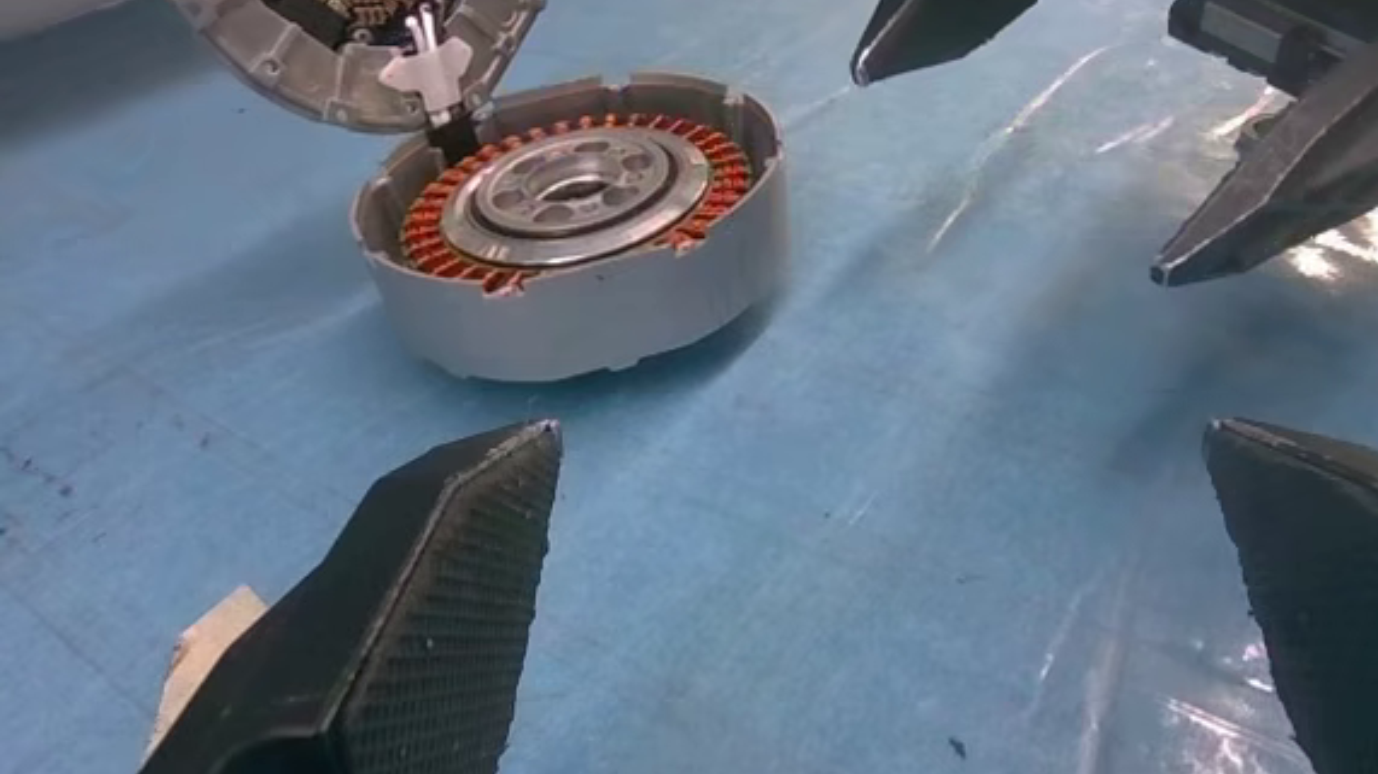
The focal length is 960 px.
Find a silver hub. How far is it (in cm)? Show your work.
Location: (570, 198)
Edge pixels: (446, 230), (710, 164)
Apparent size = sqrt((710 - 446)**2 + (230 - 164)**2) = 272 px
True size ~ 6.1 cm
Depth = focal length * true size / apparent size = 960 * 6.1 / 272 = 21.5 cm
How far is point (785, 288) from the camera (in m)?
0.24
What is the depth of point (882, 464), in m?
0.19
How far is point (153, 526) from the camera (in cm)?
19.7
